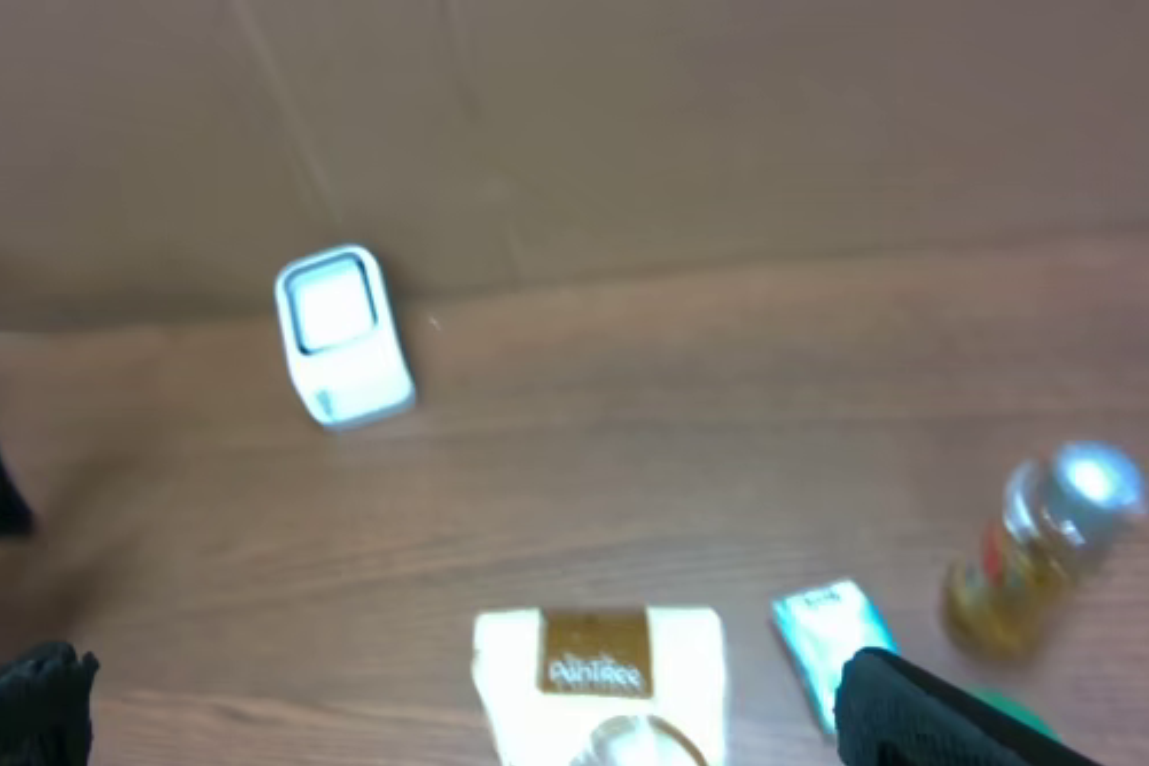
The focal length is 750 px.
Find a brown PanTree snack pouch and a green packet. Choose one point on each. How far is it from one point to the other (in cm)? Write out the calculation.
Brown PanTree snack pouch: pixel (604, 679), depth: about 43.9 cm
Green packet: pixel (826, 620), depth: about 42.9 cm
Gap across the image: about 13.3 cm
Depth gap = 43.9 - 42.9 = 1.0 cm
Straight-line distance = sqrt(gap across the image^2 + depth gap^2) = sqrt(13.3^2 + 1.0^2) = 13.3 cm
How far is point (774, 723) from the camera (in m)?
0.429
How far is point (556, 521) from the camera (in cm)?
54.0
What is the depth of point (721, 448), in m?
0.543
